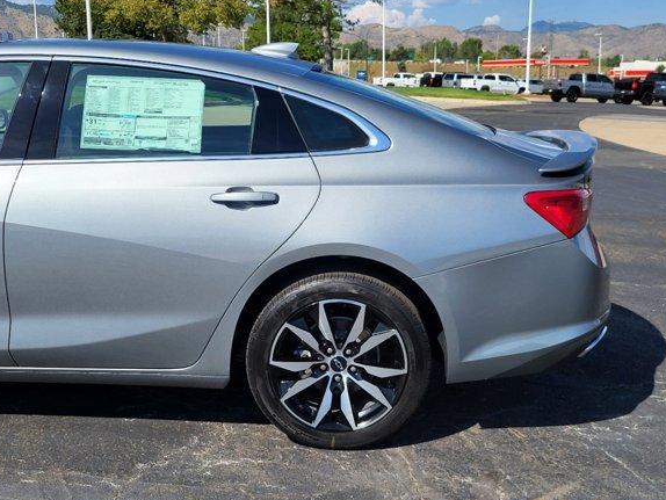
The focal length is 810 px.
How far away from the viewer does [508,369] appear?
345 centimetres

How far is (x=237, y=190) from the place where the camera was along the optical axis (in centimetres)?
332

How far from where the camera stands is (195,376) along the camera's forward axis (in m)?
3.51

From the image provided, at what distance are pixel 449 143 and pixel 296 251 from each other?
80cm

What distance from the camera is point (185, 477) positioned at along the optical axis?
10.9 feet

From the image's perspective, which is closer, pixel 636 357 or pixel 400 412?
pixel 400 412

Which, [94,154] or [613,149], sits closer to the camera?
[94,154]

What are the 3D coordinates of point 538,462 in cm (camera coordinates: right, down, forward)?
(88, 90, 346)

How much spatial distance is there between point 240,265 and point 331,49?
53982 mm

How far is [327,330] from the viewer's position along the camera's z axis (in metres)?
3.39

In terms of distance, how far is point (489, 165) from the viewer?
3.40 m

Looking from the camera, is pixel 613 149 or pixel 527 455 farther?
pixel 613 149

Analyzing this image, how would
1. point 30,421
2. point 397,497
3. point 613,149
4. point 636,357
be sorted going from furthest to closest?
point 613,149, point 636,357, point 30,421, point 397,497

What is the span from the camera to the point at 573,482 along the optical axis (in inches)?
130

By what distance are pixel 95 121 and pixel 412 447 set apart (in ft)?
6.50

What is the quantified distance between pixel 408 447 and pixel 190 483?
96 centimetres

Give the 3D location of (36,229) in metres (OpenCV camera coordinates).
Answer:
(-1.22, -0.09, 3.34)

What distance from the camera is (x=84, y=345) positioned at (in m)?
3.47

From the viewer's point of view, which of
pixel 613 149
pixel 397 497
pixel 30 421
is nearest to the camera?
pixel 397 497

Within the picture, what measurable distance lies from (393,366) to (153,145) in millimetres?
1388

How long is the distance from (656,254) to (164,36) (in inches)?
2129

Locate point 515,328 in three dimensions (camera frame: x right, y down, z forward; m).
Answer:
(0.77, 0.33, 3.40)

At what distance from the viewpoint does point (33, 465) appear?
3381 mm
